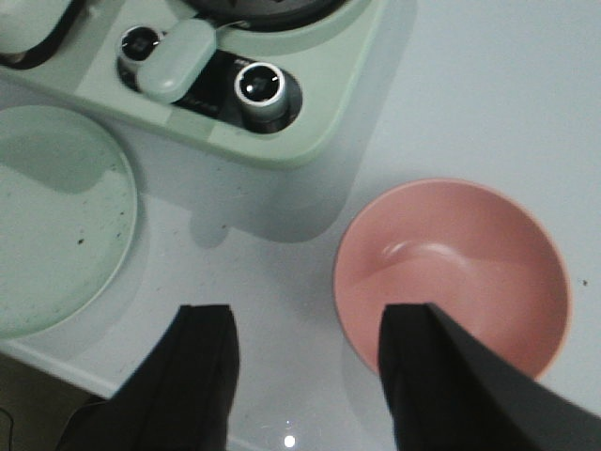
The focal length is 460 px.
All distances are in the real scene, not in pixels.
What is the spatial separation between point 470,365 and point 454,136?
1.011 feet

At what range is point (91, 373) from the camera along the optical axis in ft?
1.08

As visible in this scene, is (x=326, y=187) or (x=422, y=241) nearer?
(x=422, y=241)

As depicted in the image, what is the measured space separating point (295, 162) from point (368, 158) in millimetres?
77

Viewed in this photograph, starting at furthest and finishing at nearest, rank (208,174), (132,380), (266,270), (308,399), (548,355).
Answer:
(208,174) → (266,270) → (308,399) → (548,355) → (132,380)

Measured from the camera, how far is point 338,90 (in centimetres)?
31.2

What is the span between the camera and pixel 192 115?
12.37 inches

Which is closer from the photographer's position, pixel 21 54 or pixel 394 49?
pixel 21 54

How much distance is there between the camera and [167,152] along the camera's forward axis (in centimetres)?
37.4

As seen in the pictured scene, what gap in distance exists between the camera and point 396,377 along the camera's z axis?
0.310 ft

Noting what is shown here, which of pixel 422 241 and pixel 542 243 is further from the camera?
pixel 422 241

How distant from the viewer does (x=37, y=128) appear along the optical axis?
379 mm

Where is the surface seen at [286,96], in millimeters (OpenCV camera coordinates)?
(-7, -77, 302)

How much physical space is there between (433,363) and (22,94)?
427 millimetres

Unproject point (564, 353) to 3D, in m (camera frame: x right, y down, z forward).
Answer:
(0.180, 0.094, 0.314)

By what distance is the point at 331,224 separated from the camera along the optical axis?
1.149 ft

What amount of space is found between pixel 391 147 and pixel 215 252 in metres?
0.16

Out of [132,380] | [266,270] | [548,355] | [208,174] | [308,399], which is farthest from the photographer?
[208,174]

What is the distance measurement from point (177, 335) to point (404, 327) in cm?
4.9

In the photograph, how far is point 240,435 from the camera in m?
0.31

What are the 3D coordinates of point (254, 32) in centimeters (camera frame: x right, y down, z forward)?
(-3.0, -12.8, 32.7)

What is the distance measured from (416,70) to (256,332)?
242 millimetres

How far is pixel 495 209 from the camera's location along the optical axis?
30.5 cm
